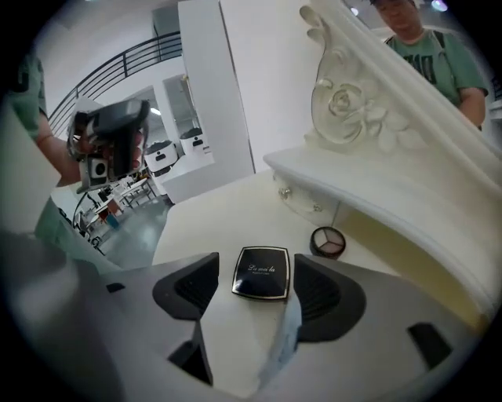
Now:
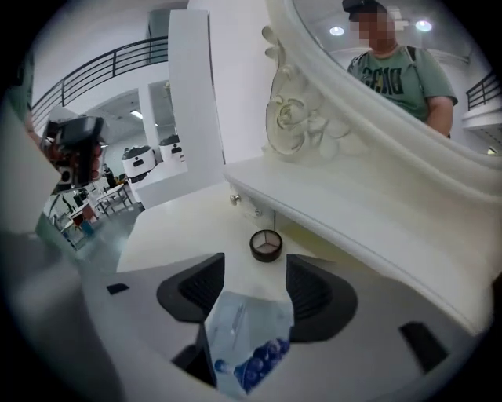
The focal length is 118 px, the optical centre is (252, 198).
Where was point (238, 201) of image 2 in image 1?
[289, 195]
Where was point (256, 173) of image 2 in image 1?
[313, 163]
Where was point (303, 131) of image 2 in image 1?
[359, 120]
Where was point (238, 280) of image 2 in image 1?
hidden
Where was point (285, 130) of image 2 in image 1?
[338, 117]
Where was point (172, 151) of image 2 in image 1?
[194, 144]
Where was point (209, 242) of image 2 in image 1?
[259, 240]
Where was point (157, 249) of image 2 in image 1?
[198, 248]
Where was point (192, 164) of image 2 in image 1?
[220, 155]
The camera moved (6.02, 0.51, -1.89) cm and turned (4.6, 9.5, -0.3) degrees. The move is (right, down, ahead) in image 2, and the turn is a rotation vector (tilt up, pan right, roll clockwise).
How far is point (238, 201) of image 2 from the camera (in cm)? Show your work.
In image 1: (289, 195)
Lens distortion: small
Corrected for the turn = (289, 195) rotated by (-4.6, -9.5, 0.3) degrees = (268, 205)
Parallax in x = 268 - 238 = 30 px
Pixels from centre = 268 - 252 = 16 px
Depth = (focal length × move right - pixels from centre × move ahead) / parallax = (118 × 6.02 - 16 × (-1.89)) / 30 = (710.36 - (-30.24)) / 30 = 740.6 / 30 = 24.7 cm
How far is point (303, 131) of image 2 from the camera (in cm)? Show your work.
In image 1: (359, 120)
Lens distortion: too large to triangulate
Estimated depth ≈ 18.9 cm
